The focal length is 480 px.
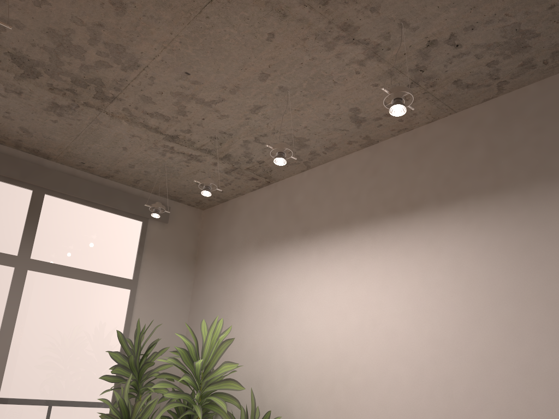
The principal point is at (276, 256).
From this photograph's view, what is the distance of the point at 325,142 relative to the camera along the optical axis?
3464mm

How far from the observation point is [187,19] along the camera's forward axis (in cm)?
238

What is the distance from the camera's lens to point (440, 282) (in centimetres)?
276

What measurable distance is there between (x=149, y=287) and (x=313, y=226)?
6.31 ft

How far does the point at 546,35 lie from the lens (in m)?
2.24

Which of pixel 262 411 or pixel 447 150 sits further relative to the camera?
pixel 262 411

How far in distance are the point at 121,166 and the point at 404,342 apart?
288cm

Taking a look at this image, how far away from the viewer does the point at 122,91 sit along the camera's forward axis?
10.1 feet

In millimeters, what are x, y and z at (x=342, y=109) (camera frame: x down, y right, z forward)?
(-921, 419, 3031)

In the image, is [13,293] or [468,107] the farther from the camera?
[13,293]

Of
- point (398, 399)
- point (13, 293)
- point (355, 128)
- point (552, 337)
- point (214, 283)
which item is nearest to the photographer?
point (552, 337)

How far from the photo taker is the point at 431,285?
9.18ft

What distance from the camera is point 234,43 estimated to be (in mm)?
2517

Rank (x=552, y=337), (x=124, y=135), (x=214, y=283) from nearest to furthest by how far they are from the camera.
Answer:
1. (x=552, y=337)
2. (x=124, y=135)
3. (x=214, y=283)

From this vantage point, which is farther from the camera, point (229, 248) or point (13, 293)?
point (229, 248)

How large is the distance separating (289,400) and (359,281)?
1039 mm

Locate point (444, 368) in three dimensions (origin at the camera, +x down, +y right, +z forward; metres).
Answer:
(0.61, 0.92, 2.62)

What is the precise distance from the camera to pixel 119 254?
4.60m

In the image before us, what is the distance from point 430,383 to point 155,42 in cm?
238

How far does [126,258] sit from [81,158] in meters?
1.01

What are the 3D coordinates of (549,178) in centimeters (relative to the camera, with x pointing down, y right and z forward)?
(-39, 137, 240)

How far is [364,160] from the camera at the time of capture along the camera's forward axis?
3473 mm

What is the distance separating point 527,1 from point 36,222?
387cm
